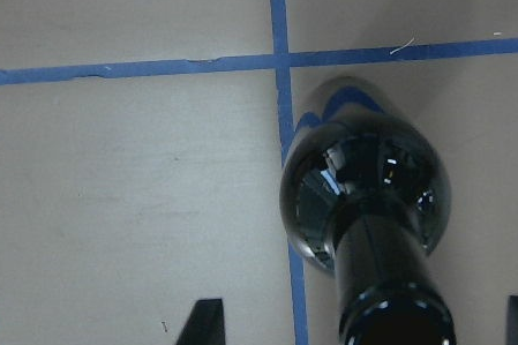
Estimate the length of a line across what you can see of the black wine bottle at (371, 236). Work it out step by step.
Real span ≈ 6.3 cm
Edge pixels: (290, 240), (441, 234)
Apparent span = sqrt((441 - 290)^2 + (240 - 234)^2) = 151 px
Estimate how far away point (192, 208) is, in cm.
38.3
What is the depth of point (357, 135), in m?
0.22
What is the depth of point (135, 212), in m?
0.38
